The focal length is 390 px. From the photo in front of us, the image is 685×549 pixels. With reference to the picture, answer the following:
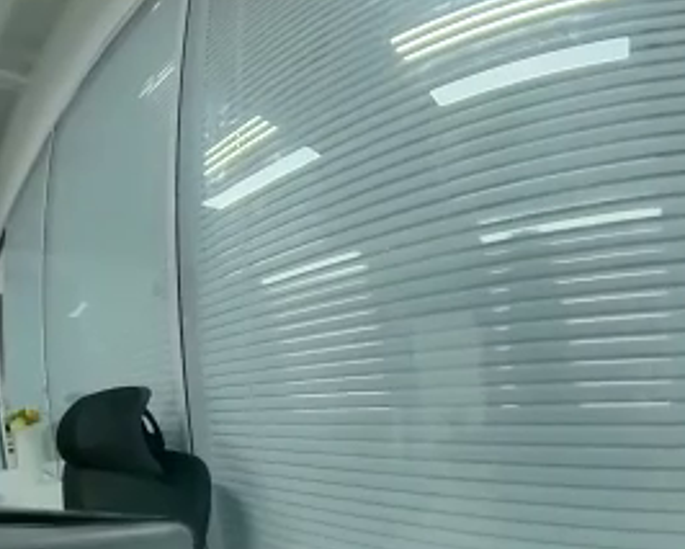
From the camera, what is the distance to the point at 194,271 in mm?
734

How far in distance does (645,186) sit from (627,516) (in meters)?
0.320

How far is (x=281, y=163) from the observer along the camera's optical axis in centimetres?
63.7

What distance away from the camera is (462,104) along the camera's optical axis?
1.547ft

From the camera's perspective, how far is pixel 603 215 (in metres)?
0.357

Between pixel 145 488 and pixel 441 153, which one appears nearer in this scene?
pixel 441 153

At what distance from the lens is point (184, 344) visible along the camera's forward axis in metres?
0.725

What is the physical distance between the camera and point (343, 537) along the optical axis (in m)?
0.461

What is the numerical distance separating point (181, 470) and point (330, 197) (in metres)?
0.498

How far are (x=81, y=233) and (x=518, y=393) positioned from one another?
1.287 meters

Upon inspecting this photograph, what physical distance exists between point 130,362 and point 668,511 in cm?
100.7

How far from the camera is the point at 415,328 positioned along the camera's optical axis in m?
0.455

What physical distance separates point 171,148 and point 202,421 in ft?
1.920

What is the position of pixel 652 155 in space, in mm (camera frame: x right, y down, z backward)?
(295, -137, -338)

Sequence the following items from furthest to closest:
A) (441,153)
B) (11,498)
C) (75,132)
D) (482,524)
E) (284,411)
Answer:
(75,132) > (11,498) > (284,411) > (441,153) > (482,524)

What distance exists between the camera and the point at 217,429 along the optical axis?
649mm

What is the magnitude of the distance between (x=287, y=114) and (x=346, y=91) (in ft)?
0.373

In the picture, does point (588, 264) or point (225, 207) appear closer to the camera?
point (588, 264)

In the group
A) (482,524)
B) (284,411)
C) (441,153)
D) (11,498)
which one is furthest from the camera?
(11,498)

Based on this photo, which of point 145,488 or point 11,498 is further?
point 11,498

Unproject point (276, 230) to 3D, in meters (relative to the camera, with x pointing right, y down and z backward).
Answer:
(-0.100, -0.069, -0.620)

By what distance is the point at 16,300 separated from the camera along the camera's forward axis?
1.707m

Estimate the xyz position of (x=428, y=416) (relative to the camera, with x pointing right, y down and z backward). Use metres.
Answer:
(0.101, 0.159, -0.423)
